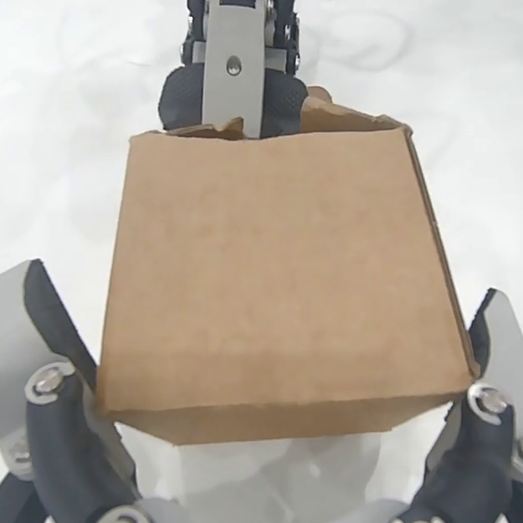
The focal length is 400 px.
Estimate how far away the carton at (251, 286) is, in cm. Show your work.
Real span ≈ 8.2 cm
Endpoints: (109, 290), (452, 282)
Apparent span = sqrt((452 - 109)^2 + (290 - 282)^2) = 343 px
Distance from the camera = focal length * real span / apparent span = 400 * 8.2 / 343 = 9.6 cm
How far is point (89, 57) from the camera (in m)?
0.26
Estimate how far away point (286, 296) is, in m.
0.09
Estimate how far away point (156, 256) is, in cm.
10.0
